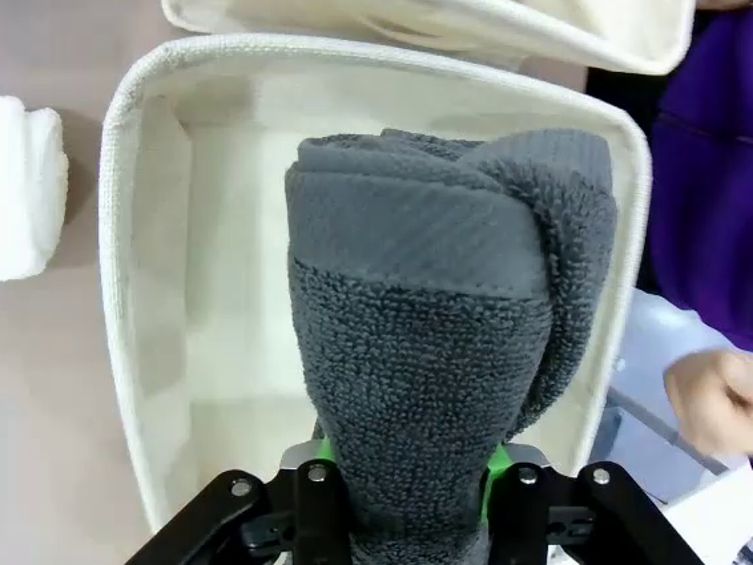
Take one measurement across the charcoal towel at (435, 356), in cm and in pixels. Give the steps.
Actual size ~ 6.1 cm
Opposite edges: (302, 361), (582, 352)
Size in the image = sqrt((582 - 302)**2 + (361 - 352)**2) = 280 px
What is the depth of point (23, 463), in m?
0.232
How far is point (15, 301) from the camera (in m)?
0.207
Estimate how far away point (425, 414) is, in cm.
9.7
